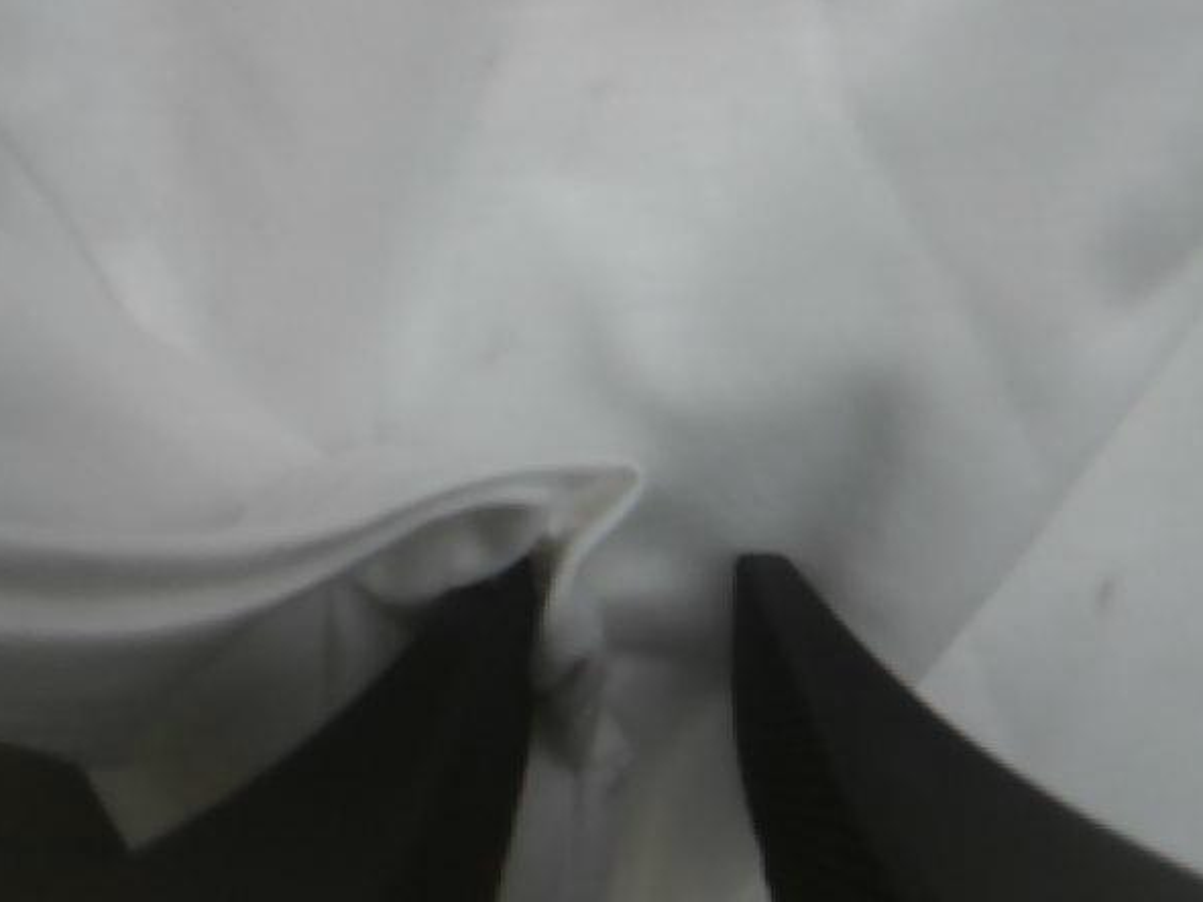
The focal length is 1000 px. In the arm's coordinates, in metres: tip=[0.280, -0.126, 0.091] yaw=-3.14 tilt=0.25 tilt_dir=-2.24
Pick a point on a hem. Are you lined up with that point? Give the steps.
Hem: pixel (581, 485)
Spot straight below the gripper: (628, 589)
Error right in the picture ≈ -0.006 m
Error up in the picture ≈ 0.014 m
Picture right, in the arm's axes = (cos(yaw), sin(yaw)) = (cos(-3.14), sin(-3.14)) = (-1.000, -0.002)
Picture up, in the arm's axes = (-sin(yaw), cos(yaw)) = (0.002, -1.000)
Move = error right × picture right + error up × picture up = -0.006 × (-1.000, -0.002) + 0.014 × (0.002, -1.000) = (0.006, -0.014) m
Target = tip + move = (0.280, -0.126) + (0.006, -0.014) = (0.286, -0.140) m
Length of the move = √(0.006² + (-0.014)²) = 0.015 m
Lined up (within 0.02 m)? 0.015 < 0.02, so yes
